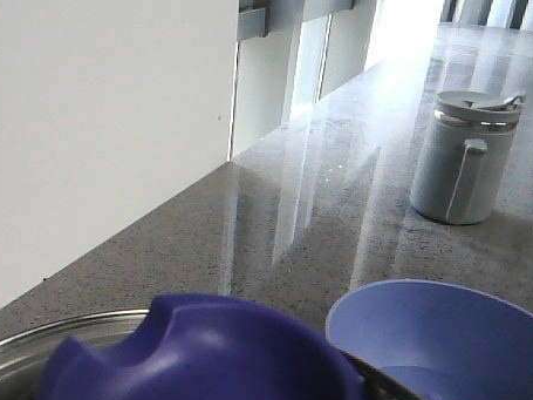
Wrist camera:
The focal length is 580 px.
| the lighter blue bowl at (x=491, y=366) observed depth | 379 millimetres |
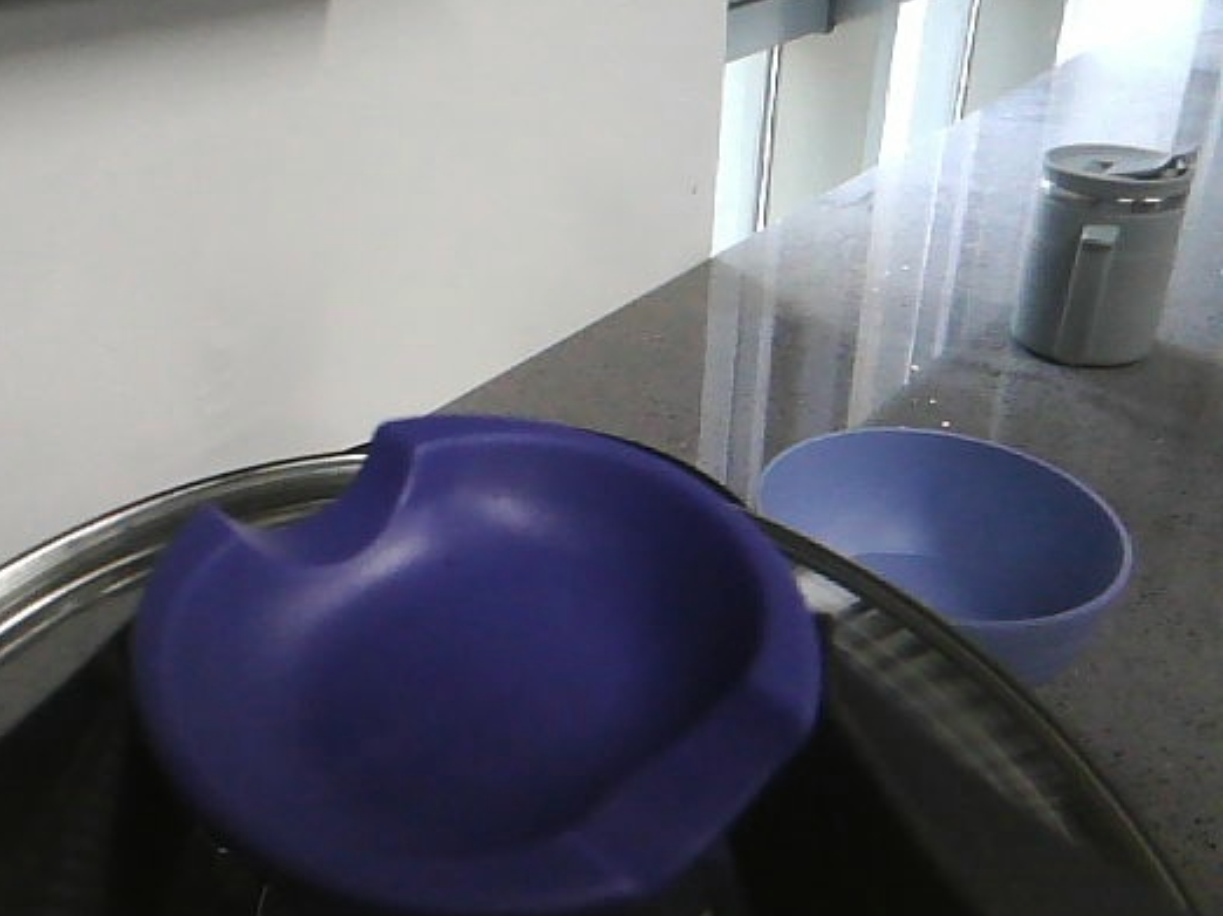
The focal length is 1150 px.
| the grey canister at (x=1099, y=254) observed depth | 700 millimetres |
